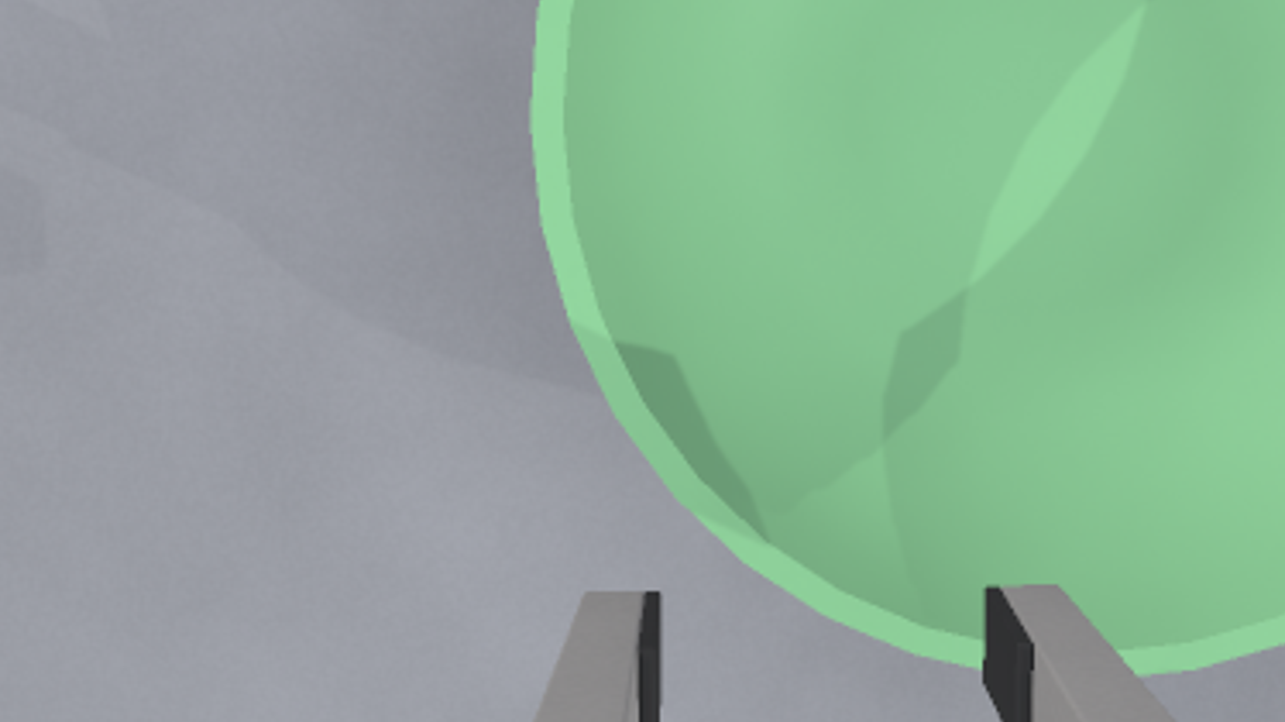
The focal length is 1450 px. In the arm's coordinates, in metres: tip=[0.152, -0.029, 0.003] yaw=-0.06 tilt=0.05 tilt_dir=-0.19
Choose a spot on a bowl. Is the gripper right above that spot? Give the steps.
Bowl: pixel (1108, 80)
Spot straight below the gripper: (809, 597)
Gap right in the picture ≈ 0.037 m
Gap up in the picture ≈ 0.050 m
Picture right, in the arm's axes = (cos(yaw), sin(yaw)) = (cos(-0.06), sin(-0.06)) = (0.998, -0.060)
Picture up, in the arm's axes = (-sin(yaw), cos(yaw)) = (0.060, 0.998)
Move = gap right × picture right + gap up × picture up = 0.037 × (0.998, -0.060) + 0.050 × (0.060, 0.998) = (0.040, 0.048) m
New position = tip + move = (0.152, -0.029) + (0.040, 0.048) = (0.192, 0.019) m
Distance to move = √(0.040² + 0.048²) = 0.062 m
Lined up (within 0.02 m)? 0.062 ≥ 0.02, so no
